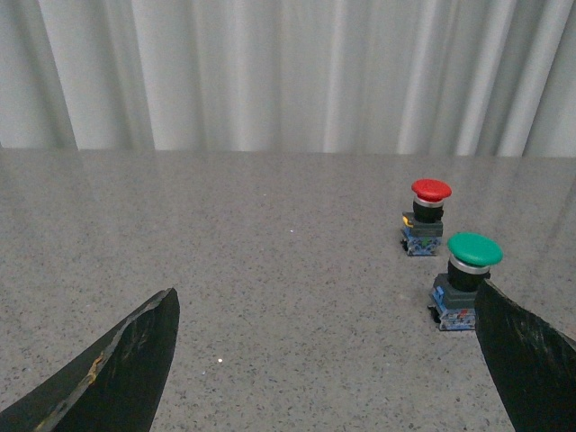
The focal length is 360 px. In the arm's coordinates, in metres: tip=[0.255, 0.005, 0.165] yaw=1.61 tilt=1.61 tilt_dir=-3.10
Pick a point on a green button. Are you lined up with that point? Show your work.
Green button: pixel (472, 247)
Where the gripper would land if lowered straight down: below the image
Gap right in the image ≈ 0.128 m
Gap up in the image ≈ 0.142 m
Image right, in the arm's axes = (cos(yaw), sin(yaw)) = (cos(1.61), sin(1.61)) = (-0.039, 0.999)
Image up, in the arm's axes = (-sin(yaw), cos(yaw)) = (-0.999, -0.039)
Move = gap right × image right + gap up × image up = 0.128 × (-0.039, 0.999) + 0.142 × (-0.999, -0.039) = (-0.147, 0.122) m
Target = tip + move = (0.255, 0.005) + (-0.147, 0.122) = (0.108, 0.127) m
Distance to move = √((-0.147)² + 0.122²) = 0.191 m
Lined up (within 0.02 m)? 0.191 ≥ 0.02, so no
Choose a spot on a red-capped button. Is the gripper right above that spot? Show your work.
Red-capped button: pixel (430, 189)
Where the gripper would land if lowered straight down: below the image
Gap right in the image ≈ 0.133 m
Gap up in the image ≈ 0.246 m
Image right, in the arm's axes = (cos(yaw), sin(yaw)) = (cos(1.61), sin(1.61)) = (-0.039, 0.999)
Image up, in the arm's axes = (-sin(yaw), cos(yaw)) = (-0.999, -0.039)
Move = gap right × image right + gap up × image up = 0.133 × (-0.039, 0.999) + 0.246 × (-0.999, -0.039) = (-0.251, 0.123) m
Target = tip + move = (0.255, 0.005) + (-0.251, 0.123) = (0.004, 0.128) m
Distance to move = √((-0.251)² + 0.123²) = 0.280 m
Lined up (within 0.02 m)? 0.280 ≥ 0.02, so no
